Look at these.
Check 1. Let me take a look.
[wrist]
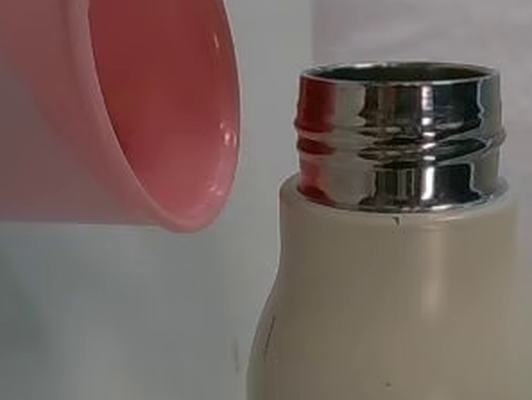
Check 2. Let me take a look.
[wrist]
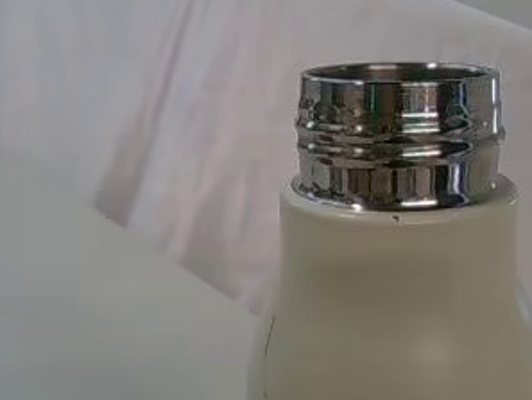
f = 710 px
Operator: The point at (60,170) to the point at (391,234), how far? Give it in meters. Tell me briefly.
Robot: roughly 0.777 metres
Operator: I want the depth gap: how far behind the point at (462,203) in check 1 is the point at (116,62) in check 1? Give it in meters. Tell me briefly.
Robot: Estimated 0.059 metres.
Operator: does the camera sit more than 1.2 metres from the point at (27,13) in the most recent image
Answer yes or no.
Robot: No
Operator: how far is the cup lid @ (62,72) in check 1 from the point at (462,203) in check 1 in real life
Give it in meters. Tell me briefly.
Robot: Best guess: 0.069 metres.
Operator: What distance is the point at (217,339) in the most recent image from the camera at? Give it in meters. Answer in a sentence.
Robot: The point at (217,339) in the most recent image sits about 0.575 metres away.
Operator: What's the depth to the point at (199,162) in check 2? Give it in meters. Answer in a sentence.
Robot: It's roughly 0.728 metres from the lens.
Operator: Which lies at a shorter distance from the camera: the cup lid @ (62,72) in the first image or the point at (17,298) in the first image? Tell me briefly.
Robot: The cup lid @ (62,72) in the first image, it seems.
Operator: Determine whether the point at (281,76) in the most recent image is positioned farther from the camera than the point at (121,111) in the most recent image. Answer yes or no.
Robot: No
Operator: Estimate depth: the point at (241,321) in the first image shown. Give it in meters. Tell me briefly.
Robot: About 0.403 metres.
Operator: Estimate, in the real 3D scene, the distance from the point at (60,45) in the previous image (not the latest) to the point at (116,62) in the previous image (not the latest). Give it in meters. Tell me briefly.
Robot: Best guess: 0.060 metres.
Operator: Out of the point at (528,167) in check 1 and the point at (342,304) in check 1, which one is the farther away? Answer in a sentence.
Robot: The point at (528,167) in check 1, it's more distant.
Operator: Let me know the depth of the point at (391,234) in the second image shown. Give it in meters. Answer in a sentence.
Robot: It's about 0.115 metres away.
